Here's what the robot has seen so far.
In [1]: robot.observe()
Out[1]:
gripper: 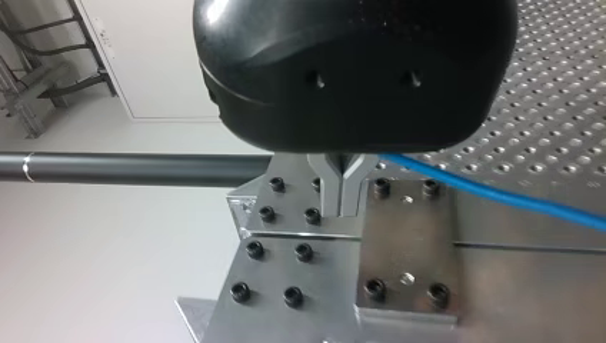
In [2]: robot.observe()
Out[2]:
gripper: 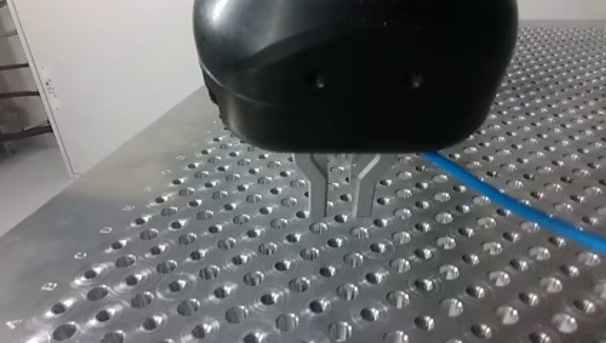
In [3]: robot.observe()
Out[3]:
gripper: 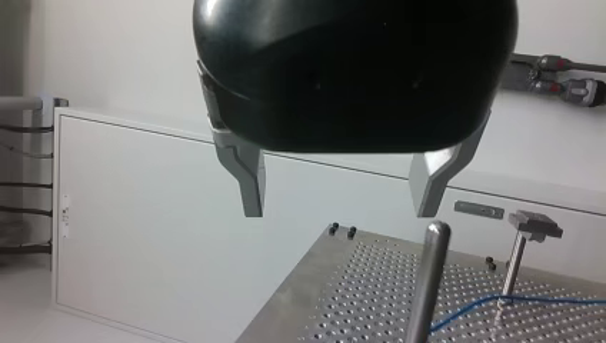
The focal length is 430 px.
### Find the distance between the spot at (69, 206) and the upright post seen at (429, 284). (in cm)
151.2

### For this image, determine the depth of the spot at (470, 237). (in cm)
111.4

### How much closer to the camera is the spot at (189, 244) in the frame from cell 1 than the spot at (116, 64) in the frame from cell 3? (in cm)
38.0

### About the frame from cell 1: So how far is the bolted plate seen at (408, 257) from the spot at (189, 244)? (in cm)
107.3

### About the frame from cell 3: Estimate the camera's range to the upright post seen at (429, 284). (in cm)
21.7

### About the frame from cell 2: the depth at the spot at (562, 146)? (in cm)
28.4

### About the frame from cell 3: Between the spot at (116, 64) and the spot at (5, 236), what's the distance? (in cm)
83.9

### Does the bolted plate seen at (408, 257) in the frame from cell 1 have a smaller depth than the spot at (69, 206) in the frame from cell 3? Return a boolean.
true

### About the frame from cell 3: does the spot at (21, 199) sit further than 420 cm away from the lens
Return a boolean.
false

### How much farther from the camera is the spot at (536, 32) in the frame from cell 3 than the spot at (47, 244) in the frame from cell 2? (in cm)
107.1

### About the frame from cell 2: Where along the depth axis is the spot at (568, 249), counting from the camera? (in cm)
19.6

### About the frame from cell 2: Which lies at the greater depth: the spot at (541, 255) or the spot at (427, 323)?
spot at (541, 255)

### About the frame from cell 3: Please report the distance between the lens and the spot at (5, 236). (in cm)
174.7

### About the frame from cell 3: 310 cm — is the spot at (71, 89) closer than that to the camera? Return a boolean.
true

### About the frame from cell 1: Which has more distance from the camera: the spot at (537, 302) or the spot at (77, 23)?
spot at (77, 23)

